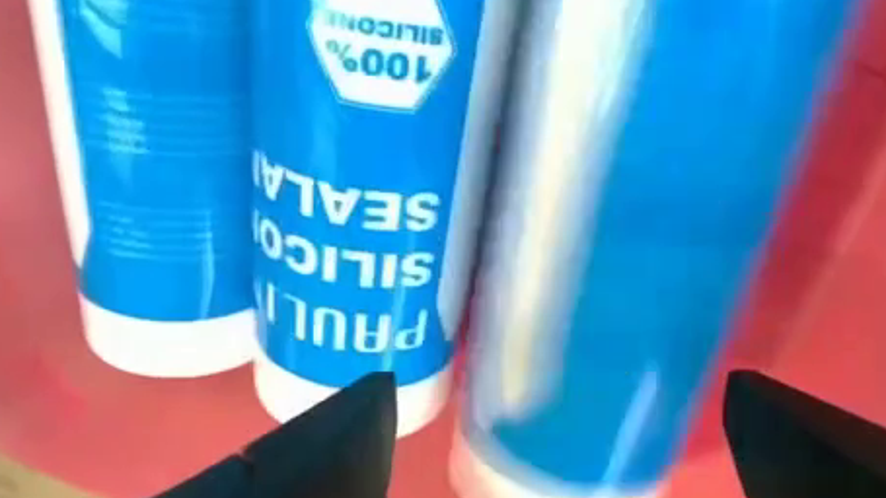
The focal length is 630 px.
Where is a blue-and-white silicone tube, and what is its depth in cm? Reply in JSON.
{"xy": [688, 24], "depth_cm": 8.3}
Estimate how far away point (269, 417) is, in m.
0.209
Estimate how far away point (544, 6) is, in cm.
9.2
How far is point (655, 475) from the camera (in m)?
0.126
